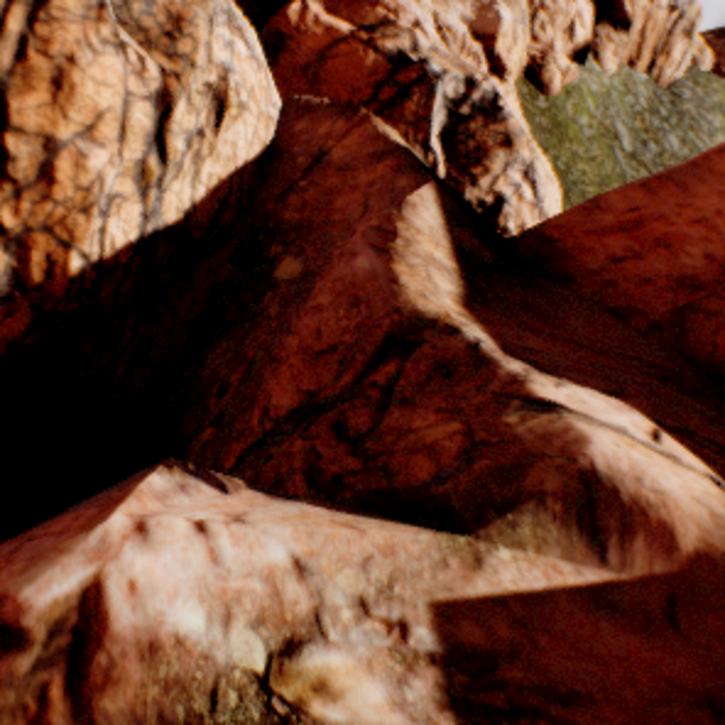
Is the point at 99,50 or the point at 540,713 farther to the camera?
the point at 99,50

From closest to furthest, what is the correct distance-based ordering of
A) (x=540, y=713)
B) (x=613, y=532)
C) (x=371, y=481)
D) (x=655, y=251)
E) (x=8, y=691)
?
(x=8, y=691) → (x=540, y=713) → (x=613, y=532) → (x=371, y=481) → (x=655, y=251)

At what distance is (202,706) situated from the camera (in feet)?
22.2

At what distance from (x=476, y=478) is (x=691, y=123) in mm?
48414

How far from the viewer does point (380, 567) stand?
8.62 metres

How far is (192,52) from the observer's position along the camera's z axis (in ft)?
53.9

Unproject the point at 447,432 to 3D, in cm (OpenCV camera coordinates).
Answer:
(114, 95, 1117)

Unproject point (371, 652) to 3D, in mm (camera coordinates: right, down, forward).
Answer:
(51, 2810, 7838)

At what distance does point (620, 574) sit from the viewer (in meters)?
9.94

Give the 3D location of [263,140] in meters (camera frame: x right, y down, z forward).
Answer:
(-2.53, -5.59, 19.26)

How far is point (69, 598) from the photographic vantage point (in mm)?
7020

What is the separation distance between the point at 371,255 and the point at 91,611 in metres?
9.09

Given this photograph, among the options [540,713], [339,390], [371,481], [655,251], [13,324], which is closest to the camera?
[540,713]

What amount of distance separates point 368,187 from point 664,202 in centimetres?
794

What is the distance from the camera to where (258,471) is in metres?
12.8

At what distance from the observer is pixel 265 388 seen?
14467 millimetres

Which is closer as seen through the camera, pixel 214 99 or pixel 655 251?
pixel 214 99

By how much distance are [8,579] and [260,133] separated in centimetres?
1425

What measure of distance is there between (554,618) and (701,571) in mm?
2331

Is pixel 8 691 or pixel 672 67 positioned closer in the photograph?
pixel 8 691

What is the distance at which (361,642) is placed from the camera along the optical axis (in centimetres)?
788

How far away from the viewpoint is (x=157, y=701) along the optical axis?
22.1 ft

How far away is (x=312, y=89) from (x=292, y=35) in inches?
72.3
